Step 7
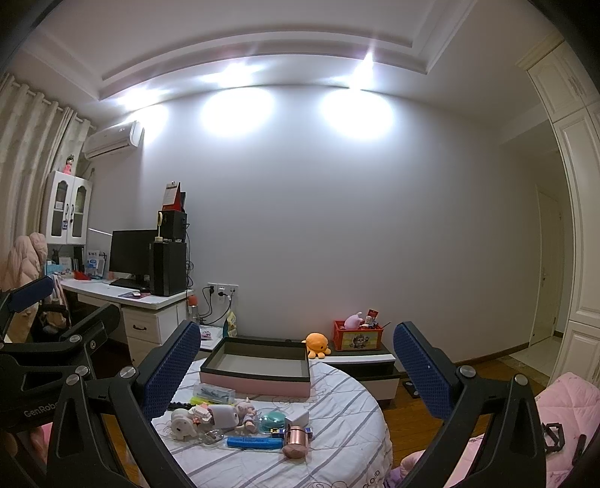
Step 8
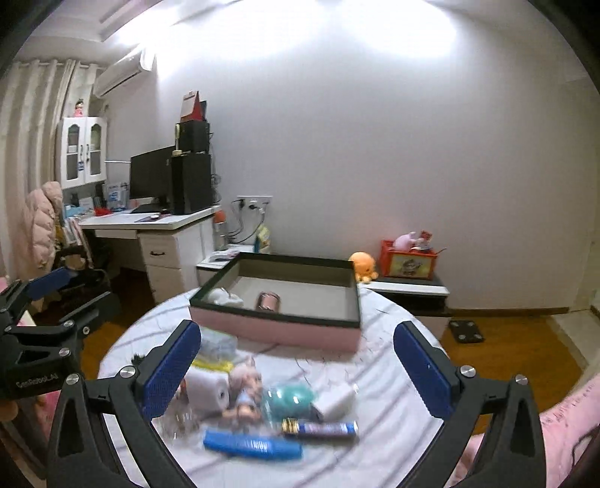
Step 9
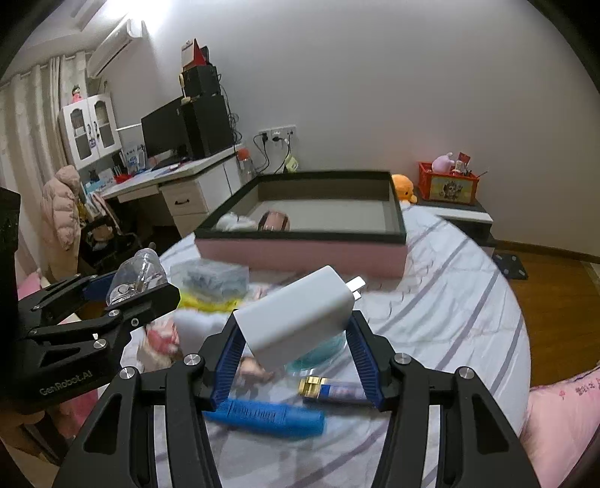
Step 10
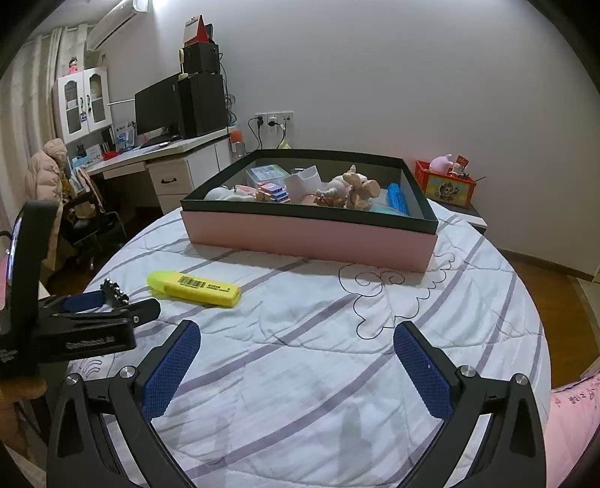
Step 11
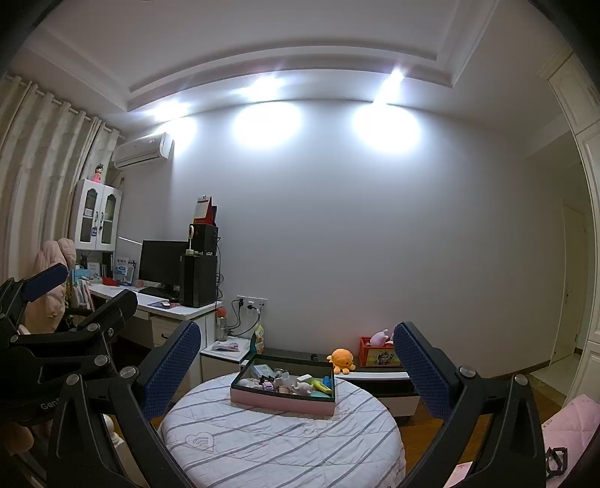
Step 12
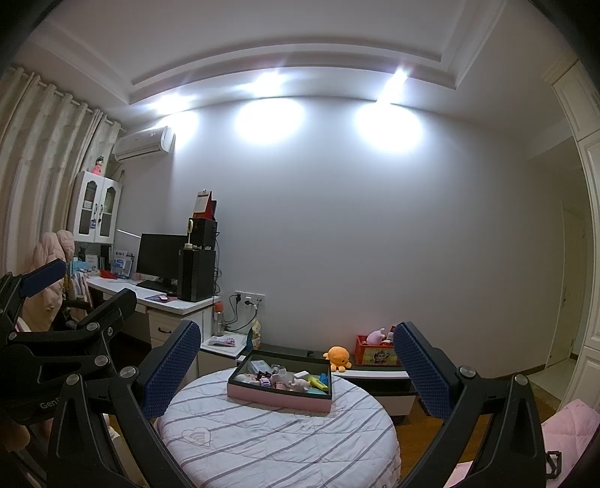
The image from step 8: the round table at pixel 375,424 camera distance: 20 centimeters.
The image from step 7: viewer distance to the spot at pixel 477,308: 168 centimeters.
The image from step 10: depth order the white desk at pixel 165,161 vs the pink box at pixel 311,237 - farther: The white desk.
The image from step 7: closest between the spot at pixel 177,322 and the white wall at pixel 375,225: The spot at pixel 177,322.
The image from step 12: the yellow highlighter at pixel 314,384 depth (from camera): 63 centimeters.
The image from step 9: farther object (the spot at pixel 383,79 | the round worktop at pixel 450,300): The spot at pixel 383,79.
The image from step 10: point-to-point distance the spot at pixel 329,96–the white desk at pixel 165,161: 94 centimeters.
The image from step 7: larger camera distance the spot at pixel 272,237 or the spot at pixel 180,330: The spot at pixel 272,237.
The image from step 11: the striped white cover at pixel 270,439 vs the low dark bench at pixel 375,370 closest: The striped white cover.
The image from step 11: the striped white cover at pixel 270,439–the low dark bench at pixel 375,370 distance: 119 centimeters.
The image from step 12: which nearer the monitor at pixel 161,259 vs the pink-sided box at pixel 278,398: The pink-sided box.
